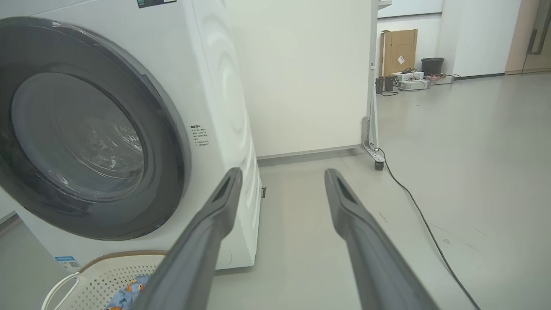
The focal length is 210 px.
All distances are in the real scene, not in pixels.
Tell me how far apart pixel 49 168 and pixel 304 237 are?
0.723 m

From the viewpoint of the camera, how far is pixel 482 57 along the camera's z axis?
2.305 m

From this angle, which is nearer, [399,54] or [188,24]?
[188,24]

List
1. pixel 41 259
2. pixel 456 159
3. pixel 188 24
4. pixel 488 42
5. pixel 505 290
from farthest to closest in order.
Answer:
pixel 488 42, pixel 456 159, pixel 41 259, pixel 505 290, pixel 188 24

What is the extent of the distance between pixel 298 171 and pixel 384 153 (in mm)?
502

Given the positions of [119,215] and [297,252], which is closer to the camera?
[119,215]

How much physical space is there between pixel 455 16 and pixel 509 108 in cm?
145.2

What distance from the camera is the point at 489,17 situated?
6.885 ft

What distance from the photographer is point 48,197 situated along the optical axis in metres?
0.474

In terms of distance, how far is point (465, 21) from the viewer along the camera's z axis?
2150 millimetres

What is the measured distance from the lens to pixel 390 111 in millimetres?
1863

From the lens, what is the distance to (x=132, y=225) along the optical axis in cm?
48.4

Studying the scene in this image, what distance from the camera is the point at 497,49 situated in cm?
224.3

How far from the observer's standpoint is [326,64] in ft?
3.104

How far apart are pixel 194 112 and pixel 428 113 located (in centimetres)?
191.0

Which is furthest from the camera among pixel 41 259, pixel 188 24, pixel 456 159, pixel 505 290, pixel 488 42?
pixel 488 42

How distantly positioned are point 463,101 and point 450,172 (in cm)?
134.5

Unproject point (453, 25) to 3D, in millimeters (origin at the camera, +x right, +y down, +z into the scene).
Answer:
(2042, -1648, 2285)

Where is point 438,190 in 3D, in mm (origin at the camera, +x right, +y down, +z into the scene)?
(674, 83, 852)

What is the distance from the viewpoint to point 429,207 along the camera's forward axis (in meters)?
0.773

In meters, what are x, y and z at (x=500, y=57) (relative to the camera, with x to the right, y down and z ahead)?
(2.612, -1.310, 2.277)

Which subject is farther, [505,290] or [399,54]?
[399,54]

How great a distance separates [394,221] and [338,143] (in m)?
0.520
